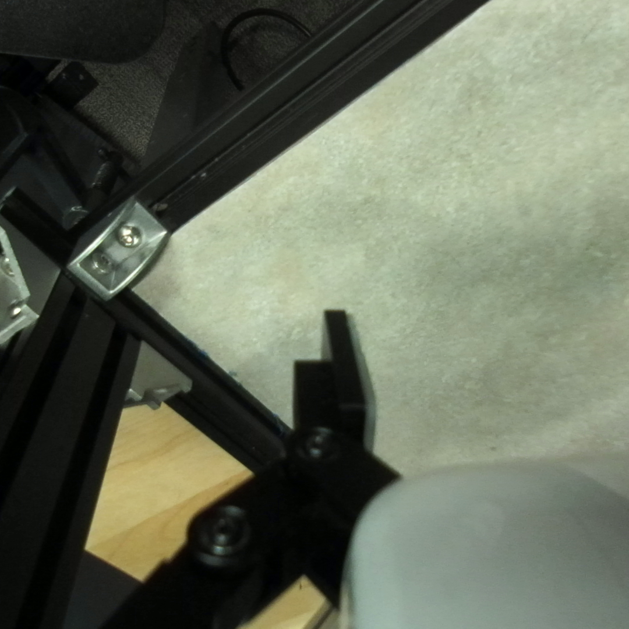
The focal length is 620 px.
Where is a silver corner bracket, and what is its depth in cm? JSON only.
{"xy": [117, 250], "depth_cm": 22.6}
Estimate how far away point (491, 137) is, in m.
0.21
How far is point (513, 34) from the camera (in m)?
0.19
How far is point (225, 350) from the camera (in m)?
0.27
